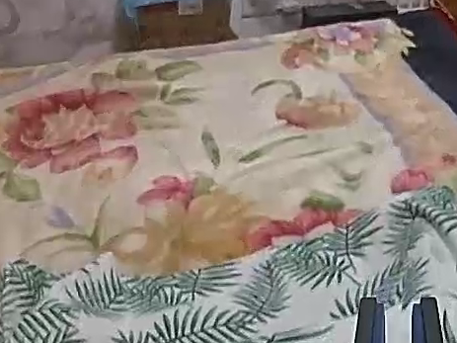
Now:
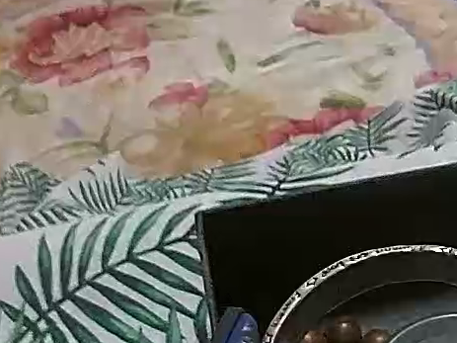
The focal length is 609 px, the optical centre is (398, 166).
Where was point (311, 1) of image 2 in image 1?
[293, 92]
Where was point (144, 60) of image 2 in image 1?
[132, 150]
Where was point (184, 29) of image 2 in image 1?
[170, 118]
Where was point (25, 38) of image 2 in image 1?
[15, 118]
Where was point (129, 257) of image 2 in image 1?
out of view
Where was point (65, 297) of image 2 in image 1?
out of view
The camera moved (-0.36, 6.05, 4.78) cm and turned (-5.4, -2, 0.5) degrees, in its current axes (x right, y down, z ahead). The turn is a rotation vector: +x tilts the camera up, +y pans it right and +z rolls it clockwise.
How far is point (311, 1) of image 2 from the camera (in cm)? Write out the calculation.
Match in image 1: (293, 92)
Lens distortion: too large to triangulate
Depth by eye ≈ 112.8 cm
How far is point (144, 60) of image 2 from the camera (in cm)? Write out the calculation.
Match in image 1: (132, 150)
Lens distortion: too large to triangulate
Depth by eye ≈ 92.4 cm
